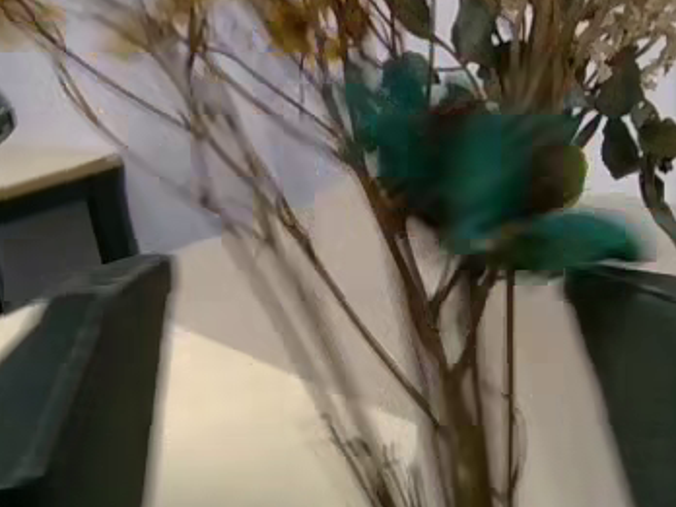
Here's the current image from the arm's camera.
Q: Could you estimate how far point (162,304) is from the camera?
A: 10cm.
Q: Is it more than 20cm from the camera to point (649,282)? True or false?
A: False.
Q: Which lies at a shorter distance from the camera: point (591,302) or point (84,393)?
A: Point (84,393).
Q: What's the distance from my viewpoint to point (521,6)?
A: 15cm.
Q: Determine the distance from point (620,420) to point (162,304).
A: 6cm.
